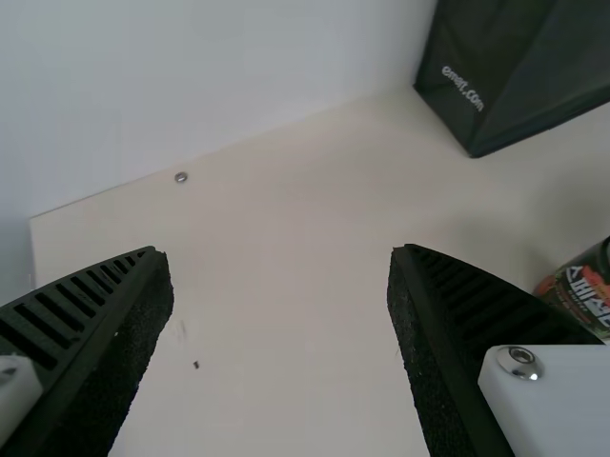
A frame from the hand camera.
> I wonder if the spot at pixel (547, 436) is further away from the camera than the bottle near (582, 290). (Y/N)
N
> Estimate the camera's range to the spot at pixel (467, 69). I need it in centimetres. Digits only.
38.4
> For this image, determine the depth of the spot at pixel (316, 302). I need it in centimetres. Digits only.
35.9
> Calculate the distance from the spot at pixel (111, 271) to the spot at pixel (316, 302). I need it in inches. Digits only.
10.7
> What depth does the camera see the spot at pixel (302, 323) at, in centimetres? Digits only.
35.1
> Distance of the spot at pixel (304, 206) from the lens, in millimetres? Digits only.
406
